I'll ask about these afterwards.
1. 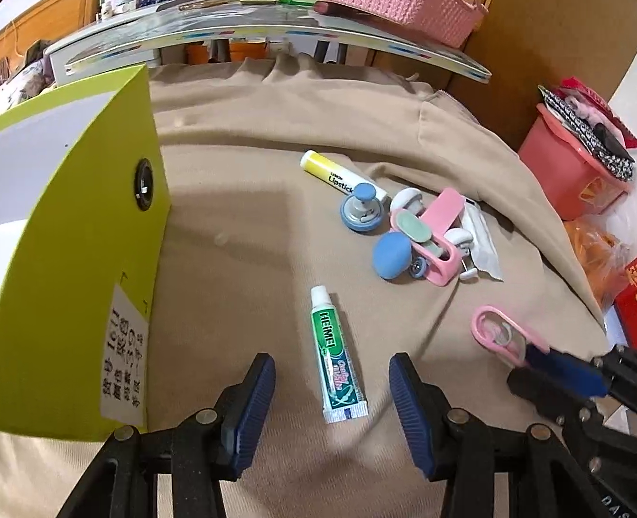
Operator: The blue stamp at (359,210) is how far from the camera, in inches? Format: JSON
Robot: {"value_in": 6.5}
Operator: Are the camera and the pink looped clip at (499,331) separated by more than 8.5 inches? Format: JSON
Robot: {"value": false}
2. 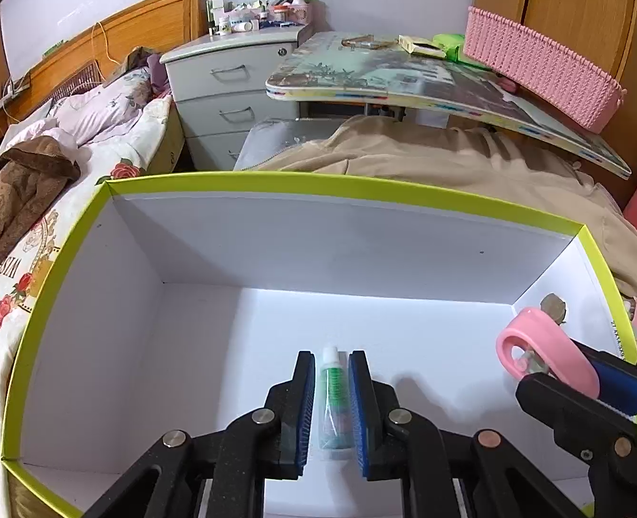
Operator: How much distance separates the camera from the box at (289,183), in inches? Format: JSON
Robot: {"value_in": 4.8}
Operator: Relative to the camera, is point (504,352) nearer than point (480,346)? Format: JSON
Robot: {"value": true}
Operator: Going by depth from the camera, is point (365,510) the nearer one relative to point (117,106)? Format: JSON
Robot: {"value": true}
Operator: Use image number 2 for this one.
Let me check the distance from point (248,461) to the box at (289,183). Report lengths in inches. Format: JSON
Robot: {"value_in": 4.1}
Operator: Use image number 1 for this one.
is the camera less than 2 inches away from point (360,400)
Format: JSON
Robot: {"value": false}
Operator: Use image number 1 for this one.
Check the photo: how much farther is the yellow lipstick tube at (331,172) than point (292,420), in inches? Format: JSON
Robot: {"value_in": 3.1}
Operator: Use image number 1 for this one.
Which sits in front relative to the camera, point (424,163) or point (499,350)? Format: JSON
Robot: {"value": "point (499,350)"}
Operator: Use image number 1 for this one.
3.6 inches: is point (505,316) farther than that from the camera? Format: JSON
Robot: {"value": true}
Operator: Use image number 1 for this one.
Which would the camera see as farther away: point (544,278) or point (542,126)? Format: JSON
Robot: {"value": "point (542,126)"}
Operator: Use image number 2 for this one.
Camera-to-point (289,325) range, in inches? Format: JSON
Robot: {"value_in": 7.0}
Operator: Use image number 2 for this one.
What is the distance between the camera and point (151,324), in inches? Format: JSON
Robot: {"value_in": 6.8}
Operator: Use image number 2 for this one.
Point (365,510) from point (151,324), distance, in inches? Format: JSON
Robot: {"value_in": 6.9}
